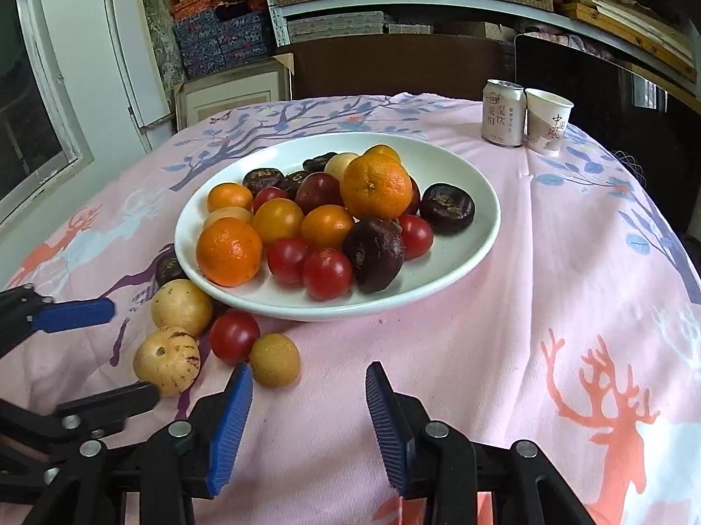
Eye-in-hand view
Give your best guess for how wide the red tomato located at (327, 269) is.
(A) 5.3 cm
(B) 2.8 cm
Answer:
B
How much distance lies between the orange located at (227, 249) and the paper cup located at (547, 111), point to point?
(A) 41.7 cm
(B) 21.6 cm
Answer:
A
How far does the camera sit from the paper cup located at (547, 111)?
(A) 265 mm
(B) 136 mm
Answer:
A
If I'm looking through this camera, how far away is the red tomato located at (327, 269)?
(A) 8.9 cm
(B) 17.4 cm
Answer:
B
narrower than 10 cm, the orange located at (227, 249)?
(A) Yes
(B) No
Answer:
A
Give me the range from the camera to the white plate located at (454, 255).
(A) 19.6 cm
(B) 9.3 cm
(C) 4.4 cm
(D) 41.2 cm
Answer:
A
